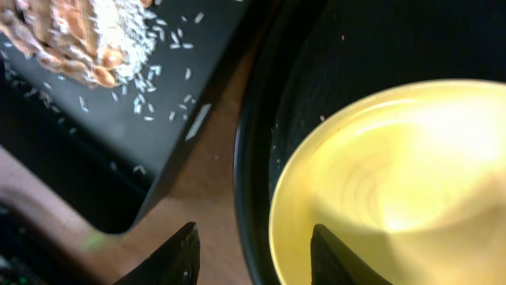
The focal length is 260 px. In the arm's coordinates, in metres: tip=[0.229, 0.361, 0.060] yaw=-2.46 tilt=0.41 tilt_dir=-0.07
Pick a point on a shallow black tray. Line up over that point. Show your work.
Shallow black tray: at (350, 47)
Where the gripper would land: (262, 217)
Offset right in the image: about 0.034 m
Offset up in the image: about 0.077 m
Image right, in the arm's axes = (cos(yaw), sin(yaw)) = (cos(-2.46), sin(-2.46)) = (-0.777, -0.630)
Image up, in the arm's axes = (-sin(yaw), cos(yaw)) = (0.630, -0.777)
Move = offset right * image right + offset up * image up = 0.034 * (-0.777, -0.630) + 0.077 * (0.630, -0.777) = (0.022, -0.081) m
Target = tip + move = (0.229, 0.361) + (0.022, -0.081) = (0.251, 0.280) m
Length of the move = sqrt(0.022^2 + (-0.081)^2) = 0.084 m
Lined up before the move (within 0.02 m)? 0.084 >= 0.02, so no
